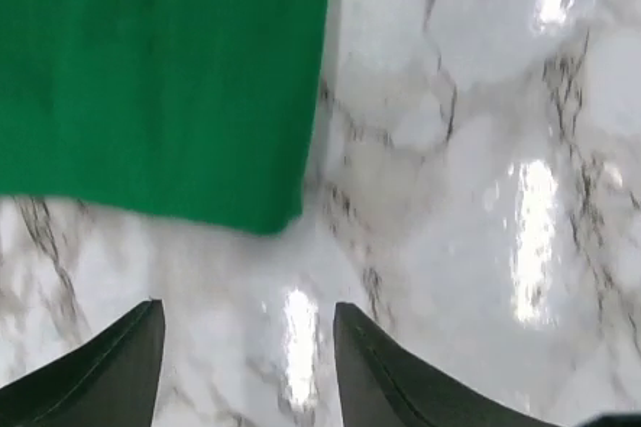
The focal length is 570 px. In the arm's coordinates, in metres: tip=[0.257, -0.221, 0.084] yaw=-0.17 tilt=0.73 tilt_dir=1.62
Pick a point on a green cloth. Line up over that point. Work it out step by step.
Green cloth: at (93, 45)
Spot straight below the gripper: (293, 263)
Gap right in the picture: about -0.071 m
Gap up in the picture: about 0.081 m
Picture right, in the arm's axes = (cos(yaw), sin(yaw)) = (cos(-0.17), sin(-0.17)) = (0.986, -0.169)
Picture up, in the arm's axes = (-sin(yaw), cos(yaw)) = (0.169, 0.986)
Move = gap right * picture right + gap up * picture up = -0.071 * (0.986, -0.169) + 0.081 * (0.169, 0.986) = (-0.056, 0.092) m
New position = tip + move = (0.257, -0.221) + (-0.056, 0.092) = (0.201, -0.129) m
Length of the move = sqrt((-0.056)^2 + 0.092^2) = 0.108 m
Lined up before the move (within 0.02 m)? 0.108 >= 0.02, so no
